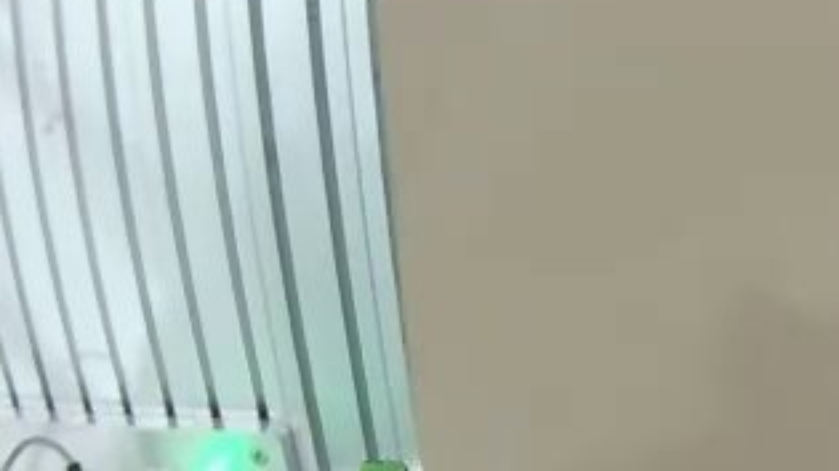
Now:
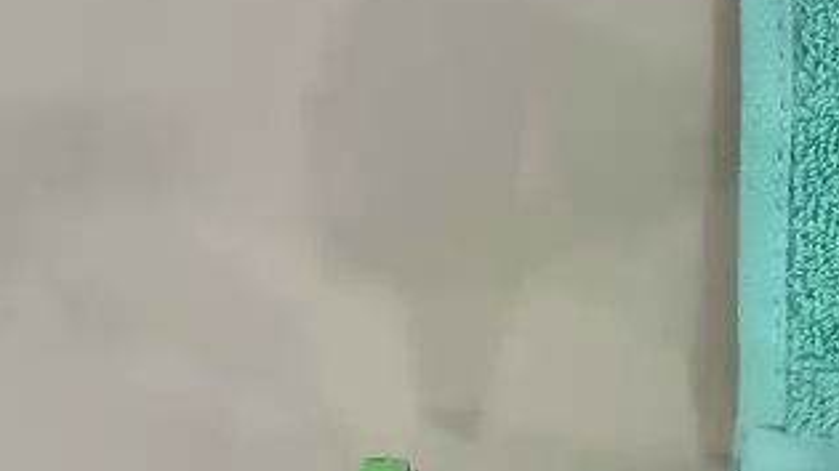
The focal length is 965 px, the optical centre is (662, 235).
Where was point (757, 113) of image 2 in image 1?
out of view
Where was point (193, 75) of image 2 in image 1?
out of view
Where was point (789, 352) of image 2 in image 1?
out of view
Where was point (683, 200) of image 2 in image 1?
out of view
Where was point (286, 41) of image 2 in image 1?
out of view
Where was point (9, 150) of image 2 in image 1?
out of view
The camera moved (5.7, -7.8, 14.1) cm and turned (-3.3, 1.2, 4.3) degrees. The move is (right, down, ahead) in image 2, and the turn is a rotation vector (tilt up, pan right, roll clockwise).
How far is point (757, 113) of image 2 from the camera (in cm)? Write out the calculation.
Same point in image 1: out of view, so can't triangulate
Depth ≈ 14.0 cm
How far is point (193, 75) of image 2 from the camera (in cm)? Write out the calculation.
Same point in image 1: out of view, so can't triangulate
Depth ≈ 13.5 cm
